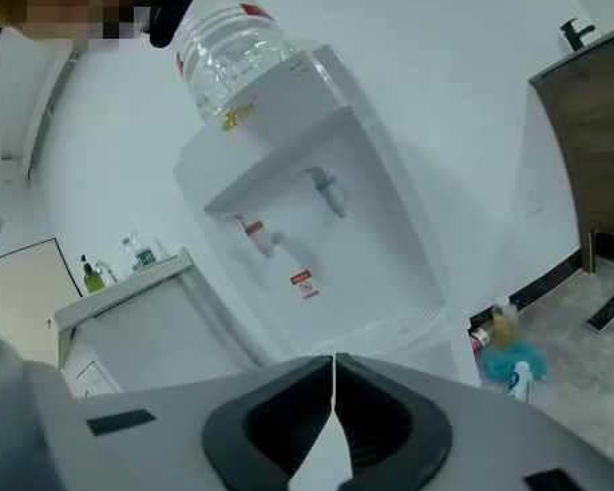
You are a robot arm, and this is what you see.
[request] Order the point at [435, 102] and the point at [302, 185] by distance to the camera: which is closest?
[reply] That would be the point at [302, 185].
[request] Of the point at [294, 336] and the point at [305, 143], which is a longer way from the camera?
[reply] The point at [294, 336] is farther.
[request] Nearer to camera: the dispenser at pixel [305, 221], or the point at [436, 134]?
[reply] The dispenser at pixel [305, 221] is nearer the lens.
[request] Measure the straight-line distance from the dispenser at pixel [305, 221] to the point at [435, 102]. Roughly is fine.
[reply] My estimate is 531 millimetres.
